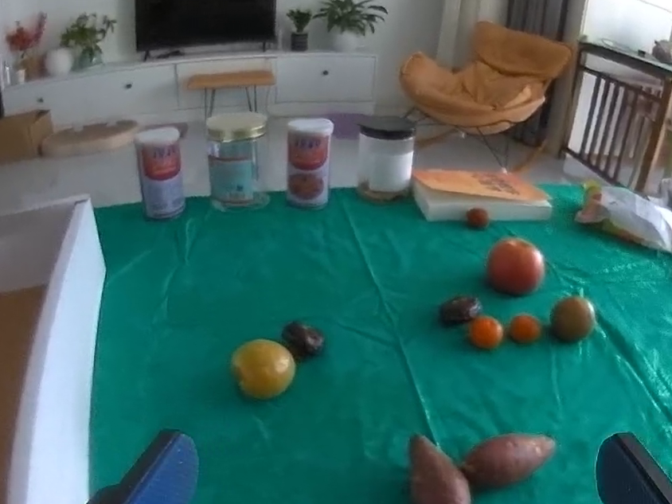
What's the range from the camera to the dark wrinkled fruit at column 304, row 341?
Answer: Roughly 43.0 cm
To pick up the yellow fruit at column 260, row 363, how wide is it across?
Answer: Roughly 5.1 cm
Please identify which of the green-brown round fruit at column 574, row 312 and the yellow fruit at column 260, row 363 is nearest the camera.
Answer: The yellow fruit
